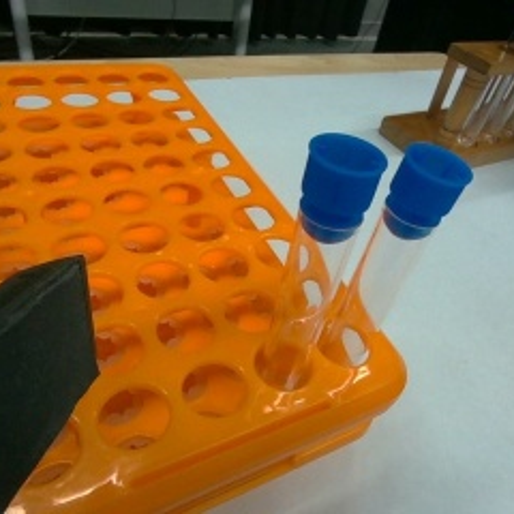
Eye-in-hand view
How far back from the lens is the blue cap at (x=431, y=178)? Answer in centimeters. 10.3 centimeters.
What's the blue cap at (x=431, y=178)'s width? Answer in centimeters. 1.5 centimeters.
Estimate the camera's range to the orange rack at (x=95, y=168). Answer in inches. 7.8 inches.
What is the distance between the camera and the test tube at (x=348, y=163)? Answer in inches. 3.6 inches.
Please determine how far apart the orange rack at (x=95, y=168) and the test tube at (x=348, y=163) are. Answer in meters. 0.142 meters.
